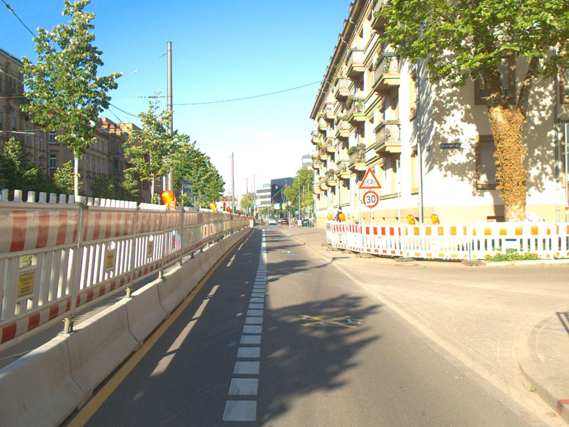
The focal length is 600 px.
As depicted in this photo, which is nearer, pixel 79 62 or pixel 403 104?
pixel 79 62

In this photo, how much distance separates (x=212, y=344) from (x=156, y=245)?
2.07m

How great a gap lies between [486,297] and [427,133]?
1471 centimetres

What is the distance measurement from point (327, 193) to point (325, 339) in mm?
61752

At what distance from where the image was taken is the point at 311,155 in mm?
78844

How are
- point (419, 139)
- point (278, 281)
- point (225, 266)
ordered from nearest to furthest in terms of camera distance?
point (278, 281) < point (225, 266) < point (419, 139)

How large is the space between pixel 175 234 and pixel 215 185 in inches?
1732

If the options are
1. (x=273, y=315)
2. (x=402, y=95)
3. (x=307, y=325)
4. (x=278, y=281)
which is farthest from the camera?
(x=402, y=95)

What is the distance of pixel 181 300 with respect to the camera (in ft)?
33.6

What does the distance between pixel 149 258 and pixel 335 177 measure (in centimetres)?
5138

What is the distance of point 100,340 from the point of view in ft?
18.6

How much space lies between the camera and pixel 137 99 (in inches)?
1171

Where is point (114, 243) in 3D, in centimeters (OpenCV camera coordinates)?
(-178, 30, 624)

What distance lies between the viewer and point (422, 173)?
25442 millimetres

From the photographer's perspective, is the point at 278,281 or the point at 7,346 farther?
the point at 278,281

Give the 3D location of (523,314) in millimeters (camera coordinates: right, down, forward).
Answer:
(3589, 1444, 8989)

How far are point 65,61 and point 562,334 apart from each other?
40.5 ft

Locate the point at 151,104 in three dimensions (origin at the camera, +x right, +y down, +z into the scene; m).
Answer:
(-5.57, -4.36, 25.06)

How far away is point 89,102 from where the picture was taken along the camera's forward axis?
1533 centimetres

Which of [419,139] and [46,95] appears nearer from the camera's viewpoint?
[46,95]

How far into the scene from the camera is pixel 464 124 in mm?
23619

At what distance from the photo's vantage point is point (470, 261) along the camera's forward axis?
16.5 metres

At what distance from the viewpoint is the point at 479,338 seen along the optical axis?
7.44m
